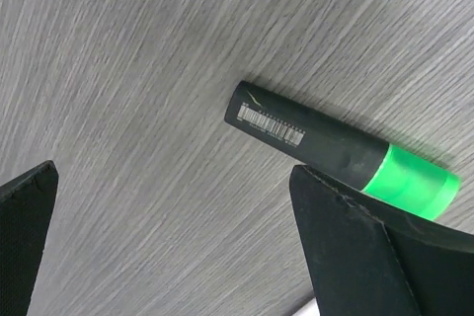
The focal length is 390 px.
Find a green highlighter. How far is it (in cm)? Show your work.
Location: (349, 154)
Edge pixels: (230, 100), (451, 201)
Span in the image = √((451 - 230)² + (201 - 100)²) = 243 px
Physical span ≈ 10.5 cm
Distance = focal length · physical span / span in the image = 390 · 10.5 / 243 = 16.9 cm
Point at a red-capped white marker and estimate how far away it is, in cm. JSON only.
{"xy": [307, 314], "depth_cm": 23.0}
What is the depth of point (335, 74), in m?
0.176
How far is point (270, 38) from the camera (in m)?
0.180
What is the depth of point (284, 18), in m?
0.174
